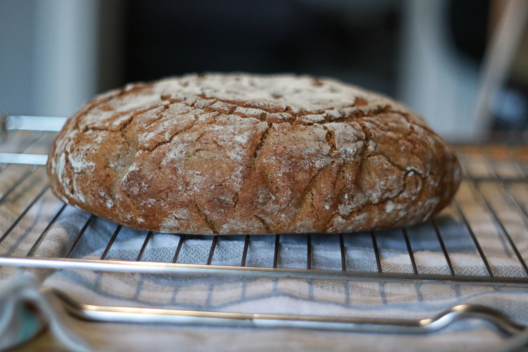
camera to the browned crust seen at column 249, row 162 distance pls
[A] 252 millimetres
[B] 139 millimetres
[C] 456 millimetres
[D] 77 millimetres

C

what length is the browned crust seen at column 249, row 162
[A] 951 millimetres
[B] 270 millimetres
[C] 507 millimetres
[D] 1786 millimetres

B

